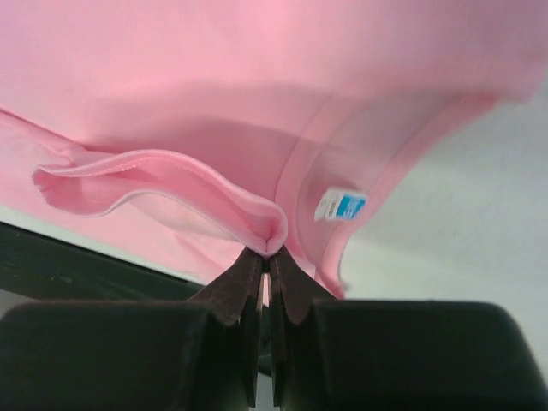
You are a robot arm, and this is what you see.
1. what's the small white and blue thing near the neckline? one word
label
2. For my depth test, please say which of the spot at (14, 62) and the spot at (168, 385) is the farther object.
the spot at (14, 62)
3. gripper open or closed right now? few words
closed, tips together
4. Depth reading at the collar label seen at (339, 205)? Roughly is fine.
210 mm
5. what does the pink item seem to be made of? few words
soft fabric
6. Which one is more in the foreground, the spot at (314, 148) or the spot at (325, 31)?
the spot at (325, 31)
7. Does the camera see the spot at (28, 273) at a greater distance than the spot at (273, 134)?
yes
